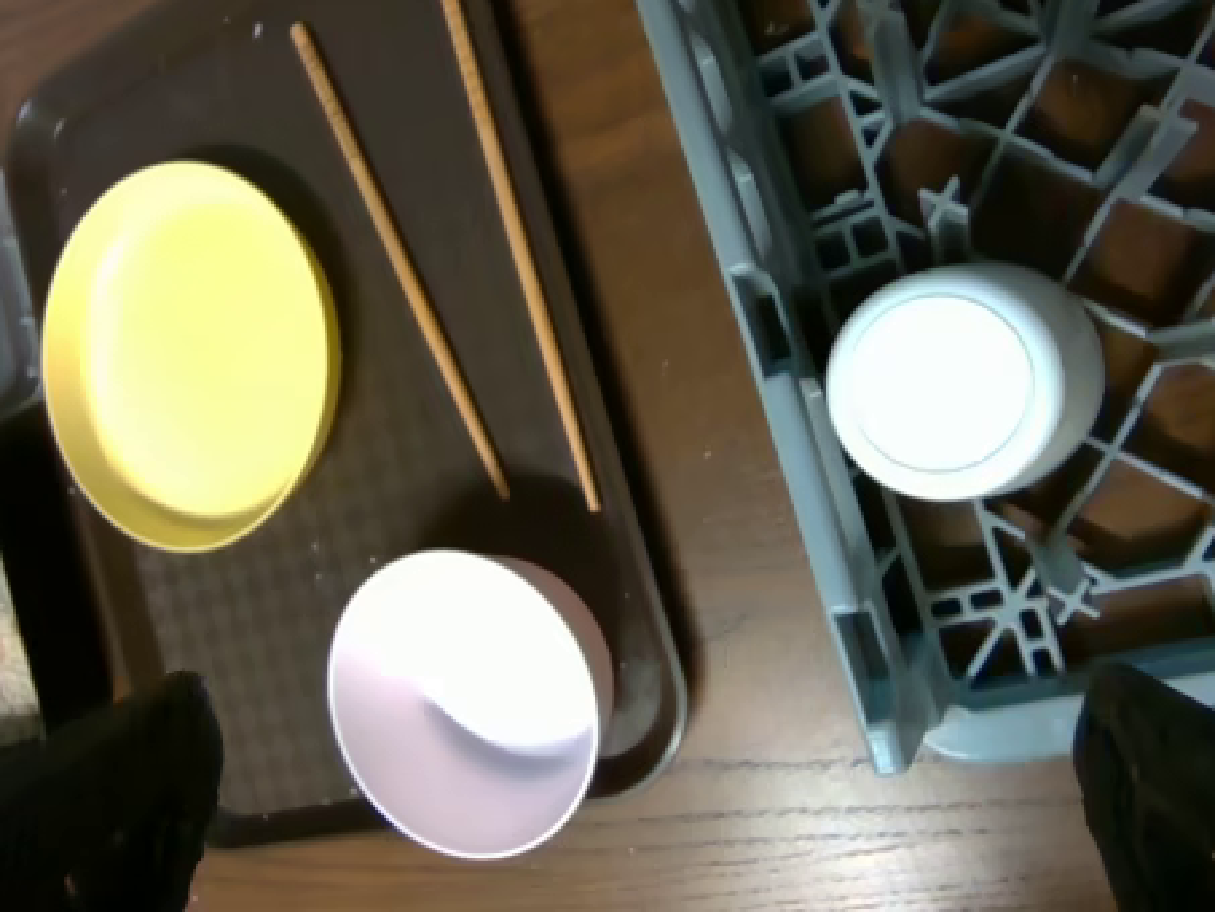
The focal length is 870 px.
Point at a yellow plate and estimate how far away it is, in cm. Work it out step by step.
Position in the image: (189, 323)
Opposite edges: (191, 162), (191, 548)
Size in the image = 548 - 162 = 386 px
Real size ≈ 18.4 cm
Distance from the camera = focal length * real size / size in the image = 870 * 18.4 / 386 = 41.5 cm
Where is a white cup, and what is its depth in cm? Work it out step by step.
Position in the image: (969, 352)
Opposite edges: (946, 269), (983, 494)
Size in the image = sqrt((983 - 946)^2 + (494 - 269)^2) = 228 px
Real size ≈ 5.5 cm
Distance from the camera = focal length * real size / size in the image = 870 * 5.5 / 228 = 21.0 cm
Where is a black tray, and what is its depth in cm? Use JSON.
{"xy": [189, 89], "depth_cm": 42.8}
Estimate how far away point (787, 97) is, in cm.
31.2
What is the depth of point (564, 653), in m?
0.36
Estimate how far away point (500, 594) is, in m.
0.36
